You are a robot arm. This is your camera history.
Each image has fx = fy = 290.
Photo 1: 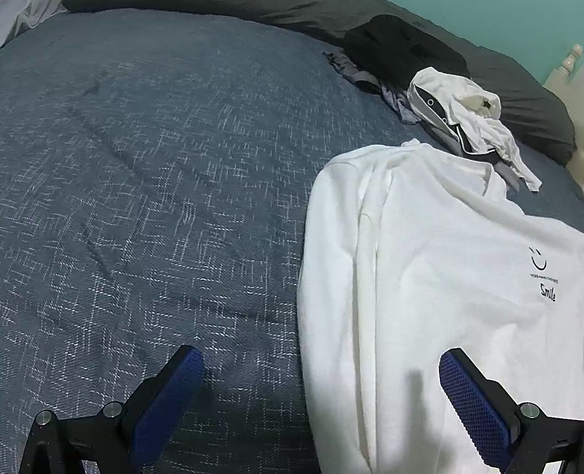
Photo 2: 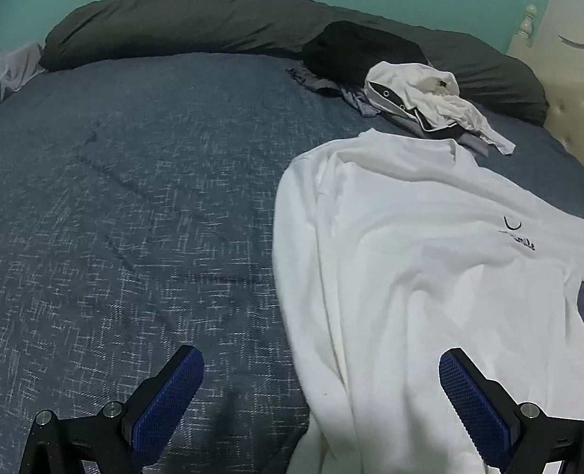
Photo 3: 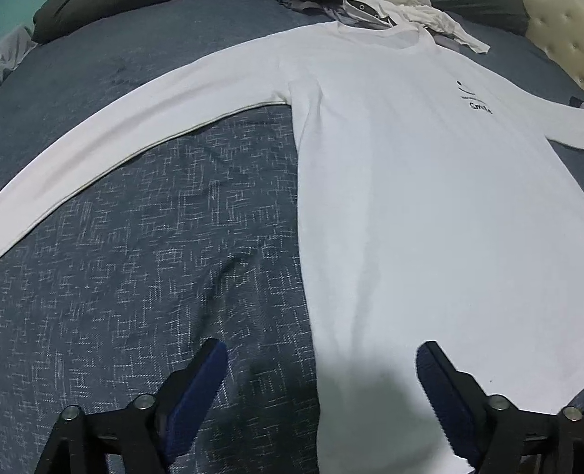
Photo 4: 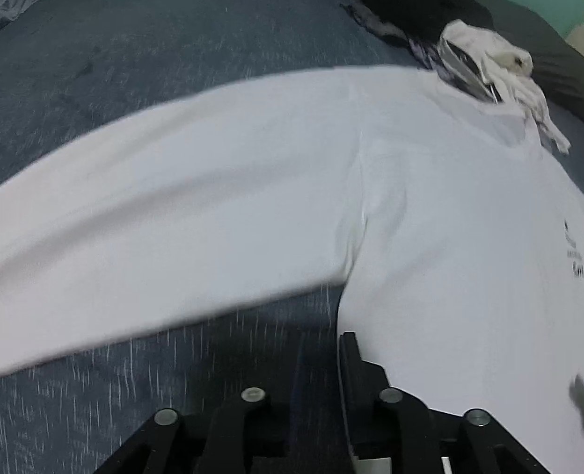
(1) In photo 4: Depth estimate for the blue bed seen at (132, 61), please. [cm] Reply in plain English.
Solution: Maybe 21.8 centimeters.
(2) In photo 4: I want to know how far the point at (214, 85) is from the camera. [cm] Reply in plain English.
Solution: Somewhere near 21.0 centimeters.
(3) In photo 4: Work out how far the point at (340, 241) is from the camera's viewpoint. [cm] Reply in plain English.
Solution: Approximately 15.6 centimeters.
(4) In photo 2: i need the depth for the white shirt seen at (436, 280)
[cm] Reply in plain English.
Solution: Somewhere near 21.4 centimeters.
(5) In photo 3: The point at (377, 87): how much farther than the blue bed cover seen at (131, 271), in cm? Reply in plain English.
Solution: by 13.7 centimeters
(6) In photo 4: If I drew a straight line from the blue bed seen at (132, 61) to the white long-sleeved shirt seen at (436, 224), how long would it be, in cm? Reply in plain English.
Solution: Straight line: 31.4 centimeters.
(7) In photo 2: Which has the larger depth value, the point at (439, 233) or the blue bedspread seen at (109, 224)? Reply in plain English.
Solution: Probably the point at (439, 233).
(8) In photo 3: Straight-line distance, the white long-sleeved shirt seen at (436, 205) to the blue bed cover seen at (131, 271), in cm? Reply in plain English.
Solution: Roughly 28.0 centimeters.
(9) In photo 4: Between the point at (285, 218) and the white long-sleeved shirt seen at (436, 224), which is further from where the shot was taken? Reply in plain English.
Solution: The white long-sleeved shirt seen at (436, 224).
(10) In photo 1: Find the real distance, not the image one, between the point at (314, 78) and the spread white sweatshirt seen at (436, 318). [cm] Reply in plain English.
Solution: Close to 38.9 centimeters.
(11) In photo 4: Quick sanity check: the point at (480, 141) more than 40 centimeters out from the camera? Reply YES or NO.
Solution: NO
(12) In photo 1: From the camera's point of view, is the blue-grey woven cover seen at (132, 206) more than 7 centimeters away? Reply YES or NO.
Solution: YES
